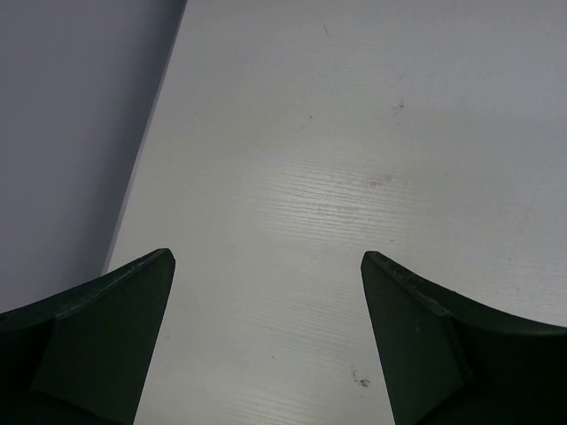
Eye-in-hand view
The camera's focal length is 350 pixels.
| far object pixel [232, 305] vs pixel [256, 71] | pixel [256, 71] |
| far object pixel [477, 270] vs pixel [83, 235] | pixel [83, 235] |
| depth of pixel [446, 182] (inches) | 13.0 |
| pixel [202, 336] camera depth (inches) | 13.4 |
| depth at pixel [285, 315] (inches) | 12.9 |
